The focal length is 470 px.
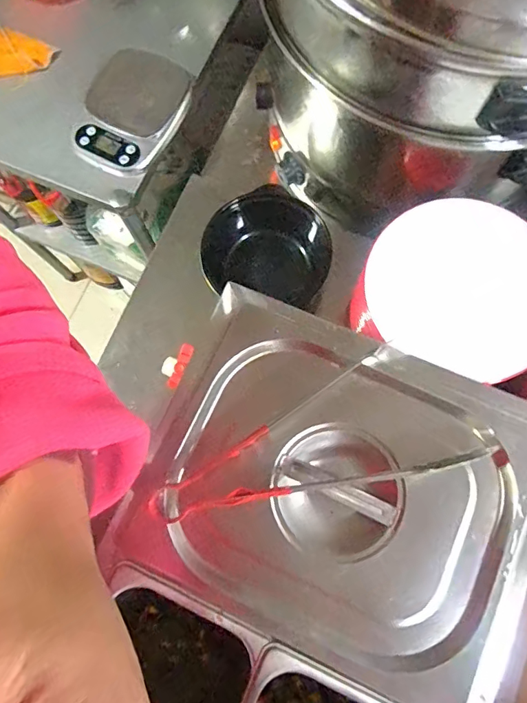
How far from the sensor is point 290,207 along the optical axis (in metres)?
0.680

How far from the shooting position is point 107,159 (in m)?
0.750

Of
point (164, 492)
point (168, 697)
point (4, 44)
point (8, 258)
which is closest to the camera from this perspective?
point (8, 258)

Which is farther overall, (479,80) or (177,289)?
(177,289)

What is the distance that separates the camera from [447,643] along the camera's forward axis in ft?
1.312

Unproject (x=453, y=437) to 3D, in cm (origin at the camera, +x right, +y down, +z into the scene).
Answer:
(17.8, 8.1, 43.8)

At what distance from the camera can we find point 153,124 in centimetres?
74.8

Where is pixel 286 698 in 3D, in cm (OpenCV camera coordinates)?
(2.5, 37.9, 50.9)

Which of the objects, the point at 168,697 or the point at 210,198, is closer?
the point at 168,697

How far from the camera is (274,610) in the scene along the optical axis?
0.416 m

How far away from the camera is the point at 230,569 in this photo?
42.9 cm

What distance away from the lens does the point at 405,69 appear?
465 millimetres

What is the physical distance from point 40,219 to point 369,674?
1.188 meters

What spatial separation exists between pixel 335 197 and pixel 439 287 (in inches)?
11.30

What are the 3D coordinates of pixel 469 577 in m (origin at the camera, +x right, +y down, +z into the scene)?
(0.181, 0.199, 0.410)

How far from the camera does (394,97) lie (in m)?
0.502

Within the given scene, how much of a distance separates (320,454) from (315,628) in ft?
0.491

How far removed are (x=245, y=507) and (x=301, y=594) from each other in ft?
0.295

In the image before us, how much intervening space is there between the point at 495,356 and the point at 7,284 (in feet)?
1.607

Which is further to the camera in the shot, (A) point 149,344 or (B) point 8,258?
(A) point 149,344

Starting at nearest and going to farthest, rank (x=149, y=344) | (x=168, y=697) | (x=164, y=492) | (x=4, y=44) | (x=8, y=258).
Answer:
(x=8, y=258) < (x=164, y=492) < (x=168, y=697) < (x=149, y=344) < (x=4, y=44)

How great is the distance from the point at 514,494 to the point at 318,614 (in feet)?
0.672

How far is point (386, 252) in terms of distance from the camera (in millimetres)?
547
